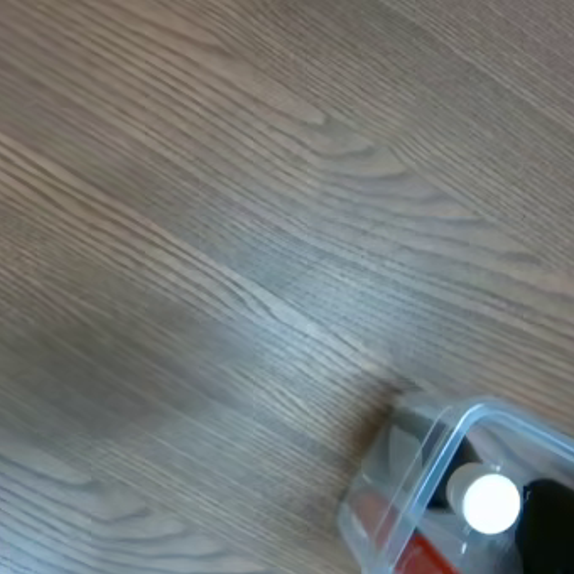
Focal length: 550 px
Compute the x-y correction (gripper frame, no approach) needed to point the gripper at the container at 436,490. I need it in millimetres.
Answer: Move 94 millimetres to the right and 139 millimetres down.
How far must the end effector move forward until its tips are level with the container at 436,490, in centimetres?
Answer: About 14.3 centimetres along the axis.
